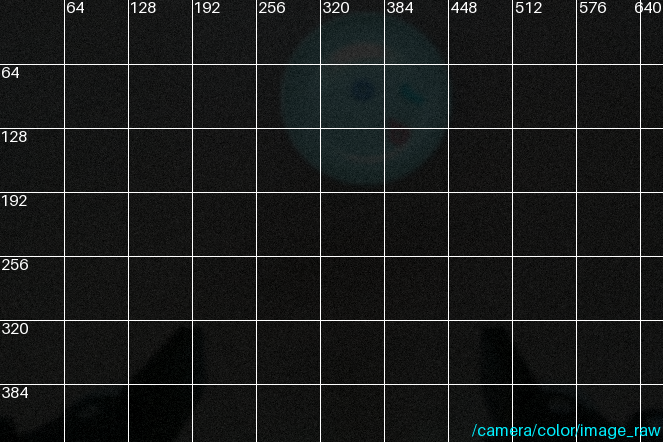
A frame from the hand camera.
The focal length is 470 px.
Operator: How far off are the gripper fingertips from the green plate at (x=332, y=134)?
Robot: 41.9 centimeters
